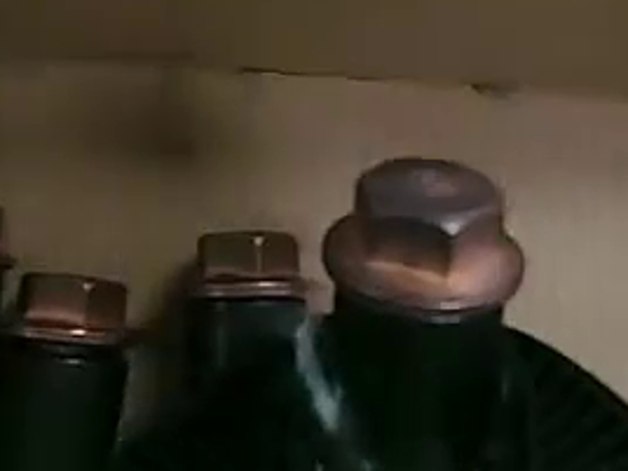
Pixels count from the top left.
distance the point at (301, 265) to the box located at (378, 3): 4.8 centimeters
depth to the box located at (378, 3): 14.1 centimeters
sensor-to-point at (19, 219) distance: 17.3 centimeters
the point at (469, 265) range from camera: 11.2 centimeters
real distance the point at (3, 263) to the point at (497, 151): 7.8 centimeters
